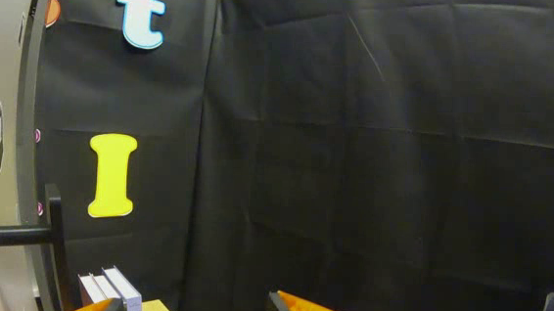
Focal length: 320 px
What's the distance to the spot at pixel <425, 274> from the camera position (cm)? Approximately 70.3cm.
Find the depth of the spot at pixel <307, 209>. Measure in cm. Close to 92.7cm.
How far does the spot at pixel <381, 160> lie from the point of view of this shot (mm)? Looks like 803mm.
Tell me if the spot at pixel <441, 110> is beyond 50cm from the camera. yep
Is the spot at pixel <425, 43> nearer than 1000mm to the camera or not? yep
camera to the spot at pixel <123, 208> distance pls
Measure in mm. 974mm or so.
